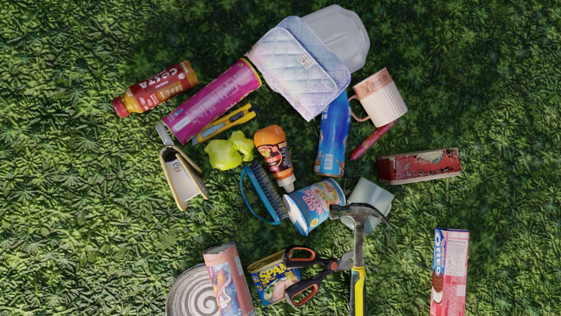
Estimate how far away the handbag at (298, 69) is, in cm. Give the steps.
Edges: (265, 33), (331, 102)
True size ≈ 19.4 cm
Apparent size = sqrt((331 - 265)^2 + (102 - 33)^2) = 95 px
Focal length ≈ 400 px
Distance from the camera = focal length * true size / apparent size = 400 * 19.4 / 95 = 81.7 cm
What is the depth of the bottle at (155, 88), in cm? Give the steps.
Edges: (114, 110), (194, 70)
True size ≈ 18.3 cm
Apparent size = sqrt((194 - 114)^2 + (110 - 70)^2) = 89 px
Distance from the camera = focal length * true size / apparent size = 400 * 18.3 / 89 = 82.2 cm
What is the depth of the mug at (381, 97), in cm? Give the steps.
Edges: (352, 115), (398, 89)
True size ≈ 11.7 cm
Apparent size = sqrt((398 - 352)^2 + (115 - 89)^2) = 53 px
Distance from the camera = focal length * true size / apparent size = 400 * 11.7 / 53 = 88.3 cm
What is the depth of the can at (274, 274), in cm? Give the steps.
Edges: (256, 287), (297, 268)
True size ≈ 9.7 cm
Apparent size = sqrt((297 - 256)^2 + (287 - 268)^2) = 45 px
Distance from the camera = focal length * true size / apparent size = 400 * 9.7 / 45 = 86.2 cm
